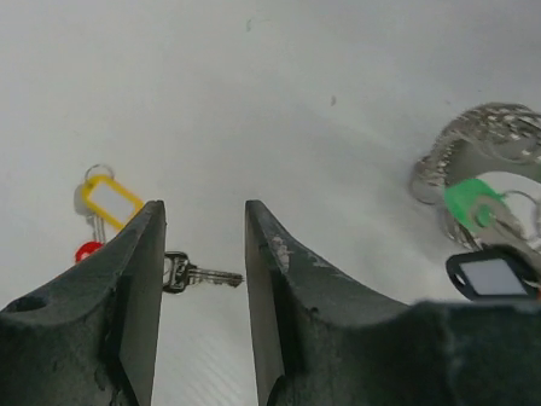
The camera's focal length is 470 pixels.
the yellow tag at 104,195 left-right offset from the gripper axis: 6.3 cm to the left
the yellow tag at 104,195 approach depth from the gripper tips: 8.7 cm
